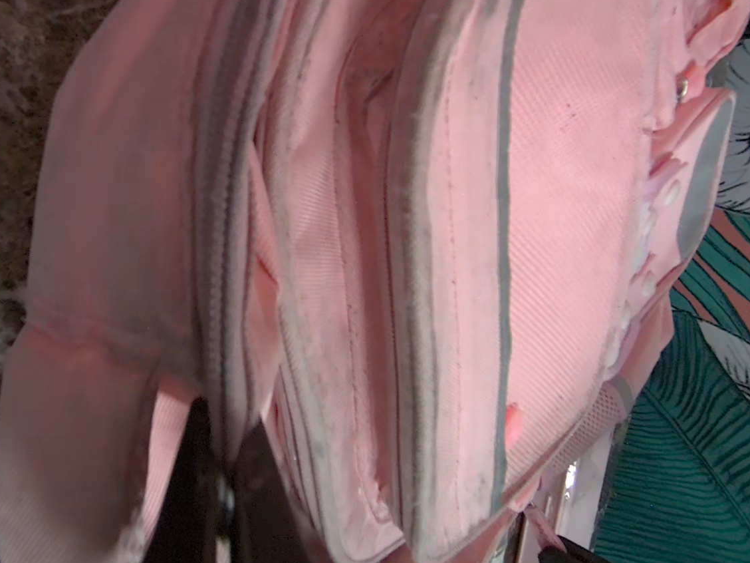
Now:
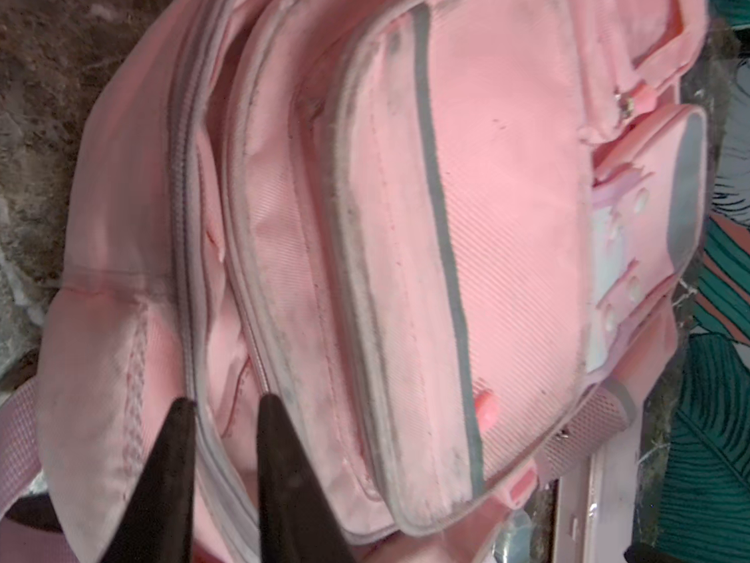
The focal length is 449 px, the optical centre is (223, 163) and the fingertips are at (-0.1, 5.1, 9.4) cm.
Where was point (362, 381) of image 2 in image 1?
[395, 416]
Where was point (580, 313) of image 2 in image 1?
[610, 317]
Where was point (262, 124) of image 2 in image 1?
[310, 106]
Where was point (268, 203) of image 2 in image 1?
[309, 212]
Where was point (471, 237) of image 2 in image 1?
[524, 245]
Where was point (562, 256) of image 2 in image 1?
[604, 258]
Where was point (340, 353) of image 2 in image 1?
[370, 381]
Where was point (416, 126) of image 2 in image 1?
[495, 114]
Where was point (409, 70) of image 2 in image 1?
[499, 39]
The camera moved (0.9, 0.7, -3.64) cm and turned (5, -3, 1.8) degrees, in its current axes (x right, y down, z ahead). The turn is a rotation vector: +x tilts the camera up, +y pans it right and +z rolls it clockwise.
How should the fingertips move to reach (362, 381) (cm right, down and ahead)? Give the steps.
Match in image 1: (395, 416)
Lens distortion: small
Corrected for the turn = (395, 416) rotated by (-5, 3, -1.8) degrees = (442, 471)
Parallax in y = 471 - 381 = 90 px
Pixels from centre = 471 - 163 = 308 px
Depth = (focal length · move down - pixels from centre · move ahead) / parallax = (449 · 0.7 - 308 · (-3.64)) / 90 = (314.3 - (-1121.12)) / 90 = 1435.42 / 90 = 15.9 cm
Right of the camera ≈ 4.9 cm
Down from the camera ≈ 7.3 cm
Offset = (right, down, depth) - fingertips = (4.9, 7.3, 15.9) - (-0.1, 5.1, 9.4) = (5.0, 2.2, 6.5) cm
Between the fingers? no
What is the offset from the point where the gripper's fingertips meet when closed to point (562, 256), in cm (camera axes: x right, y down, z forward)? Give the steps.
Match in image 1: (604, 258)
Lens distortion: small
Corrected for the turn = (604, 258) rotated by (-5, 3, -1.8) degrees = (659, 292)
Parallax in x = 659 - 562 = 97 px
Pixels from centre = 659 - 223 = 436 px
Depth = (focal length · move right - pixels from centre · move ahead) / parallax = (449 · 0.9 - 436 · (-3.64)) / 97 = (404.1 - (-1587.04)) / 97 = 1991.14 / 97 = 20.5 cm
Right of the camera ≈ 15.6 cm
Down from the camera ≈ 4.0 cm
Offset = (right, down, depth) - fingertips = (15.6, 4.0, 20.5) - (-0.1, 5.1, 9.4) = (15.7, -1.1, 11.1) cm
Between the fingers? no
